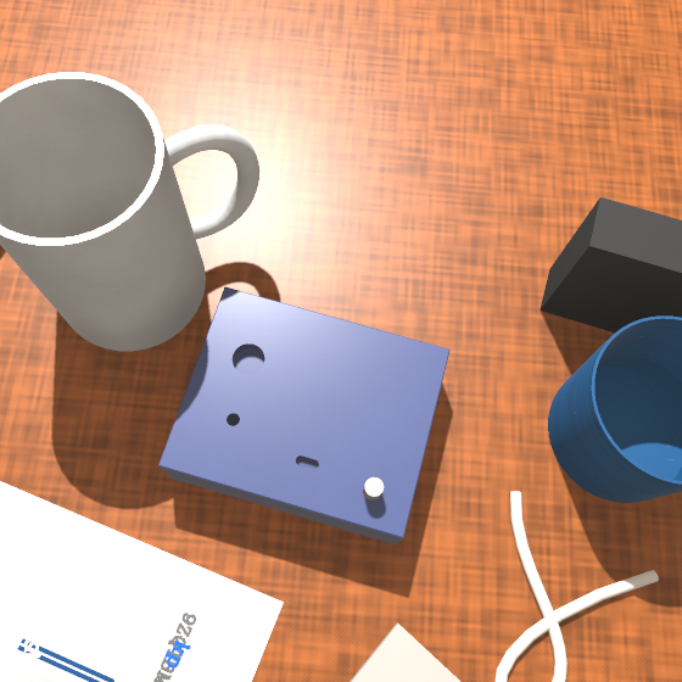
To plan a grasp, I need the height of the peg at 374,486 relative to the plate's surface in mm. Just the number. 11
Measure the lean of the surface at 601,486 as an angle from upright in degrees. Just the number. 2
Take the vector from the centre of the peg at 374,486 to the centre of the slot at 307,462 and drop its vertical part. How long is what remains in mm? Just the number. 30
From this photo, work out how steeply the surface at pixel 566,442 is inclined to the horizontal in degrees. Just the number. 88
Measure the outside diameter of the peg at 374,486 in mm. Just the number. 8
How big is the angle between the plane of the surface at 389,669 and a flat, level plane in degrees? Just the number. 0
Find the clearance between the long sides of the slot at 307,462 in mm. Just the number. 4
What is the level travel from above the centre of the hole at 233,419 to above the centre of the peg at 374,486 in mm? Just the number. 66
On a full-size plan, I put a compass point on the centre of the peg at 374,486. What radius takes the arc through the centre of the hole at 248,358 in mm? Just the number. 79
